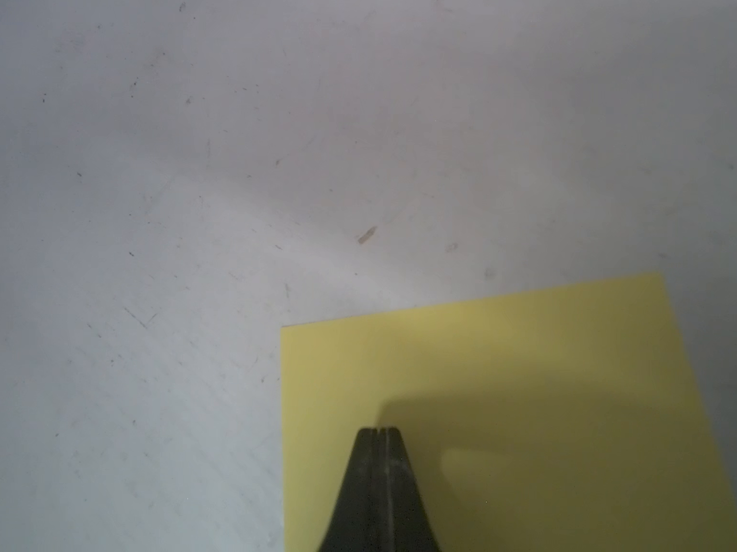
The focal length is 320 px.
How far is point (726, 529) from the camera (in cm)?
7.2
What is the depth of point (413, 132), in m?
0.11
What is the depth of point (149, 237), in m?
0.14
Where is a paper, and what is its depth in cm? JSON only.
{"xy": [536, 392], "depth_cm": 8.8}
